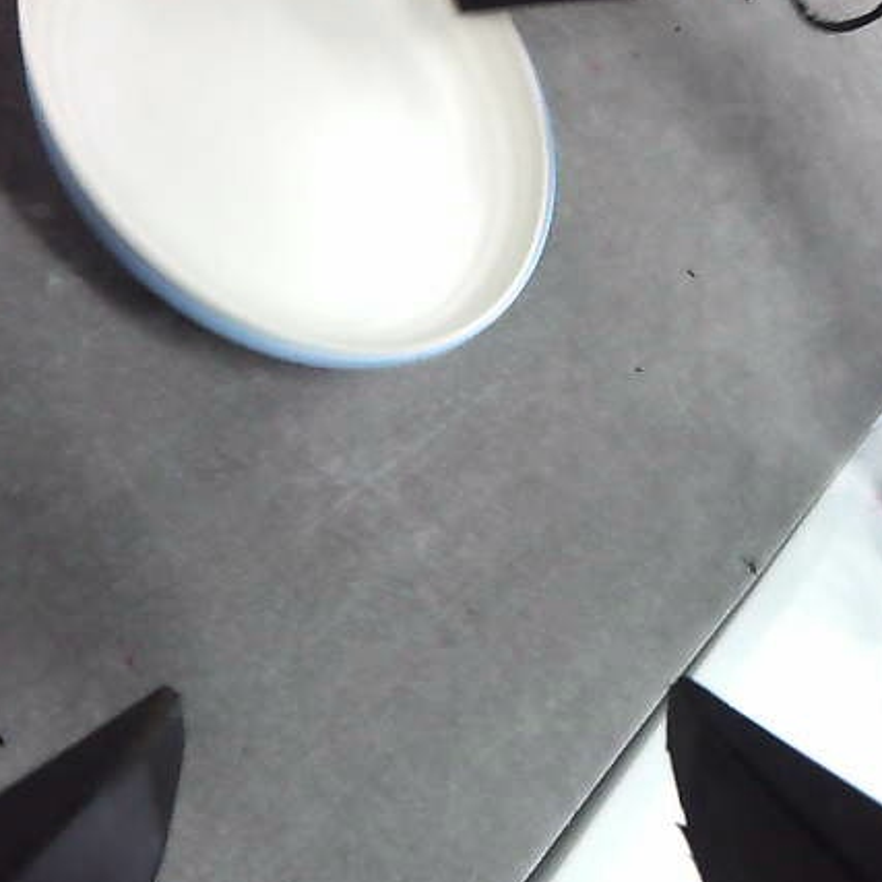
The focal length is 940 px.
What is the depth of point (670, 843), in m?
0.361
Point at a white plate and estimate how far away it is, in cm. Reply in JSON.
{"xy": [319, 164], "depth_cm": 40.2}
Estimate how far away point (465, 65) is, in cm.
43.7
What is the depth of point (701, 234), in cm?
51.0
